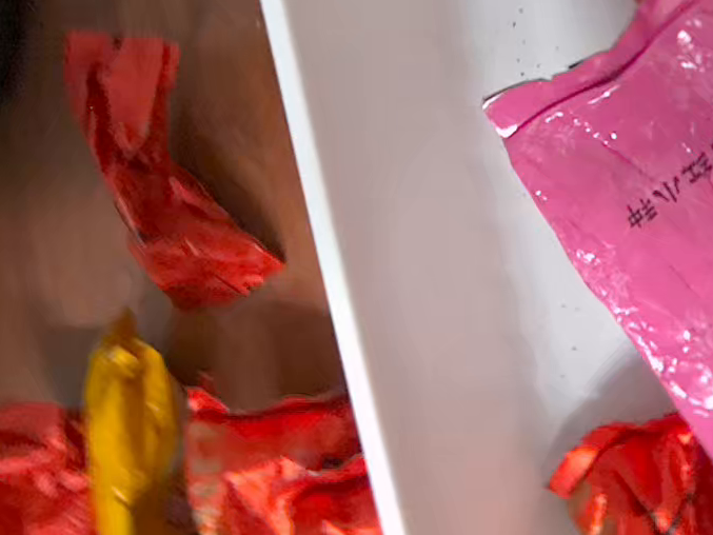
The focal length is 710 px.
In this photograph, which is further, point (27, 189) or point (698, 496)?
point (27, 189)

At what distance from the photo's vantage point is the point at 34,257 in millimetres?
328

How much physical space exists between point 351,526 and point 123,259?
0.464 ft

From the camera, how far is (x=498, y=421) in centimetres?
18.6

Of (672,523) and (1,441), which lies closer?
(672,523)

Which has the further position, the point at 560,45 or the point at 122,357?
the point at 122,357

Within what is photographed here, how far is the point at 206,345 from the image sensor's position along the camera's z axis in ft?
0.921

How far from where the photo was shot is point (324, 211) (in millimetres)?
144

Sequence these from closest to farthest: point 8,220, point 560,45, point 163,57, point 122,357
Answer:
1. point 560,45
2. point 163,57
3. point 122,357
4. point 8,220

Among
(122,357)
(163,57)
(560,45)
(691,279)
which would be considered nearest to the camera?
(691,279)

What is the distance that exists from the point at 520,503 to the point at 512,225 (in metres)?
0.069

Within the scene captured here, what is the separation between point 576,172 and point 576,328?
0.066 m

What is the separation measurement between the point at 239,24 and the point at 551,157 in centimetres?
13.9

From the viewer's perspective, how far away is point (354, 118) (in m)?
0.153

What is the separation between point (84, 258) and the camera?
1.016ft

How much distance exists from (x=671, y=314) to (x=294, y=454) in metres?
0.132

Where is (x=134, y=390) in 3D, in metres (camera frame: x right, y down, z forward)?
(-0.064, 0.034, 0.245)

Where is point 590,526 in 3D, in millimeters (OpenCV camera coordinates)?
(59, 61, 175)

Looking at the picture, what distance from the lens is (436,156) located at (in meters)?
0.179

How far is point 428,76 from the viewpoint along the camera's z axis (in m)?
0.181

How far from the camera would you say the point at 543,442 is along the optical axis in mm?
198

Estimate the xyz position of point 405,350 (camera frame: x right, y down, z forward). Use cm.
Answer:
(1.2, 1.7, 15.9)

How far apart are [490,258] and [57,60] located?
0.190m
